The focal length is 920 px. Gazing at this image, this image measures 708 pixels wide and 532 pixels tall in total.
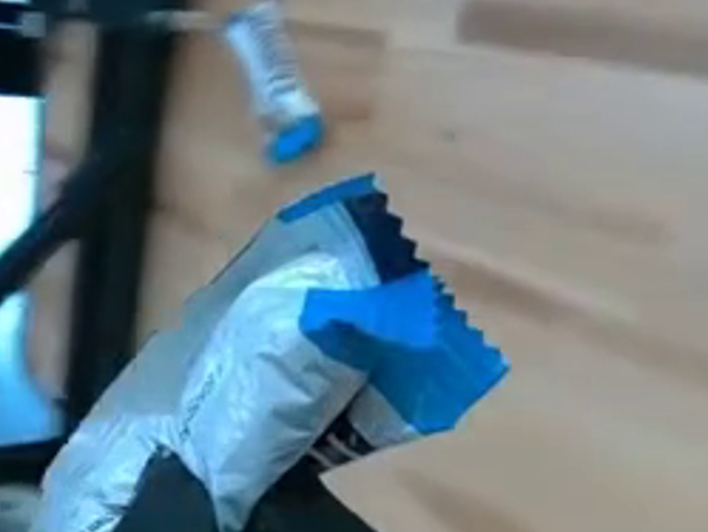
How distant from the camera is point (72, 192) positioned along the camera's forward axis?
22.02 inches

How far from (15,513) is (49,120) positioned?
30.7 cm

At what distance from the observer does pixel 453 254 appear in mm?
424

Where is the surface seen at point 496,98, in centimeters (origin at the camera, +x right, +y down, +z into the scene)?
(5.5, -6.8, 40.5)

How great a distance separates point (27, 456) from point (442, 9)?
0.39 meters

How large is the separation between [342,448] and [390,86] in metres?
0.37

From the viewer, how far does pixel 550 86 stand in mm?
388

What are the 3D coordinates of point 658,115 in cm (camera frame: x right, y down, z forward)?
(10.2, -5.1, 35.6)

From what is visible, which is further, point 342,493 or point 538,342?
point 342,493

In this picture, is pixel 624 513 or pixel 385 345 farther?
pixel 624 513

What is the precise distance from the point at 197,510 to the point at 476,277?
33.5 centimetres

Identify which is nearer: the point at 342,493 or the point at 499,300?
the point at 499,300

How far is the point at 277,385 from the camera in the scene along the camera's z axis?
0.09 m

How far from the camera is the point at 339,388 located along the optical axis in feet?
0.30

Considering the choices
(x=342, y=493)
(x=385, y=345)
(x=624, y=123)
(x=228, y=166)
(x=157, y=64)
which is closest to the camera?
(x=385, y=345)

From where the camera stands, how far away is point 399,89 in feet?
1.46

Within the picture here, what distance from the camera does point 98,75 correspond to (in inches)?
24.05

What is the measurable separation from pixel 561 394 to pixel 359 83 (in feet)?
0.58

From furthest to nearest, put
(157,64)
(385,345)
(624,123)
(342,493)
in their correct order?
(157,64), (342,493), (624,123), (385,345)

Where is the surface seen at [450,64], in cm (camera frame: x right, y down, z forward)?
(3.8, -8.6, 42.2)

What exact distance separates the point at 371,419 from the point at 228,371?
0.01 m

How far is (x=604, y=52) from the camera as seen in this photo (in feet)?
1.22

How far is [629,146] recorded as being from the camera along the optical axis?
364 mm
